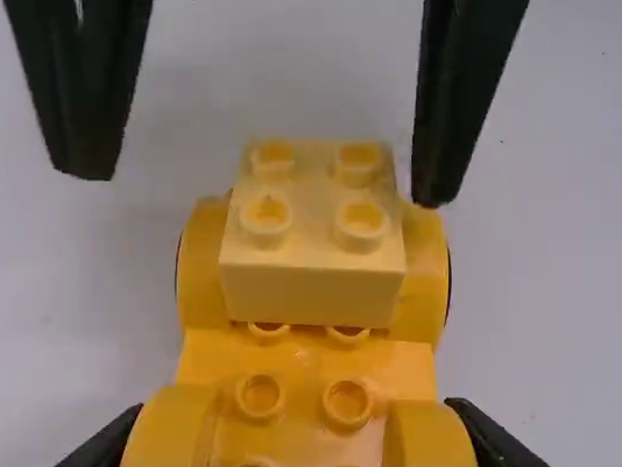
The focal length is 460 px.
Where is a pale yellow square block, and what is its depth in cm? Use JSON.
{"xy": [312, 292], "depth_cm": 8.2}
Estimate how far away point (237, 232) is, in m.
0.081
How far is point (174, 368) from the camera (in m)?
0.113
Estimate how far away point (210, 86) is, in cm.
17.6
